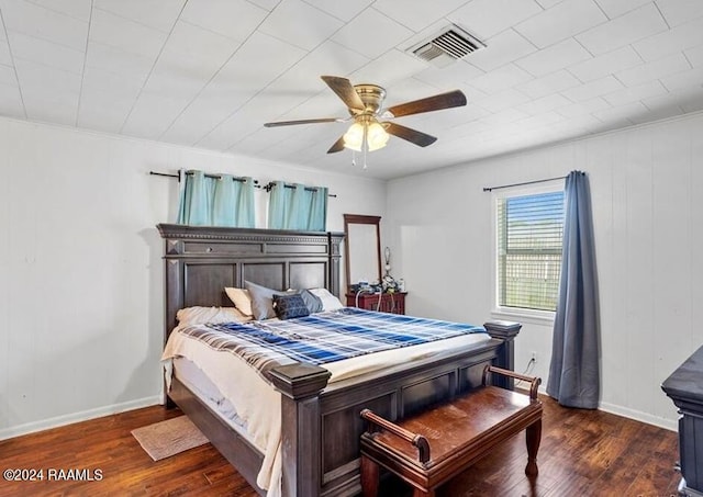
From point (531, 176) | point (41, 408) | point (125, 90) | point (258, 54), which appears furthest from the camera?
point (531, 176)

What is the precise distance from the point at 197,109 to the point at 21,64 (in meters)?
1.03

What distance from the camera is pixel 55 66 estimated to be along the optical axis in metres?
2.30

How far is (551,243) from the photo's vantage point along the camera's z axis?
412 centimetres

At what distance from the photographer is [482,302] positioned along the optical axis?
462 cm

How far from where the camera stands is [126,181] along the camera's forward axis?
369cm

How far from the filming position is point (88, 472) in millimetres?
2562

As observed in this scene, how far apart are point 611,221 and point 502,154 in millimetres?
1314

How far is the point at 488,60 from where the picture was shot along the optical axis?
2.26 metres

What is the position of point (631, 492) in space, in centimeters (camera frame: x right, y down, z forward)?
(168, 147, 232)

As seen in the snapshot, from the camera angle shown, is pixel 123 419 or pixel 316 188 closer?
pixel 123 419

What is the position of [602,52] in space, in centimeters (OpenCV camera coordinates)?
(141, -111, 217)

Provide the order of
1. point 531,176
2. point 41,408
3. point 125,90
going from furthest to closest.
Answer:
point 531,176 > point 41,408 > point 125,90

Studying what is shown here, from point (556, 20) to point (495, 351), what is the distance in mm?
2284

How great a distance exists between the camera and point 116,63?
2268 mm

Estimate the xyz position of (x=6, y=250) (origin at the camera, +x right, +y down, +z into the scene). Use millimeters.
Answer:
(-2786, 18, 3111)

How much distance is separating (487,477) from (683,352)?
2088mm

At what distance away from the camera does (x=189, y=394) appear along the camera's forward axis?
3.15 m

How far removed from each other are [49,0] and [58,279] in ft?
7.99

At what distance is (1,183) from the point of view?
3104 millimetres

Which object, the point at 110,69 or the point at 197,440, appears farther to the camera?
the point at 197,440

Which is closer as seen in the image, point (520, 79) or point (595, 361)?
point (520, 79)

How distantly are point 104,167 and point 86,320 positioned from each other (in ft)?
4.63
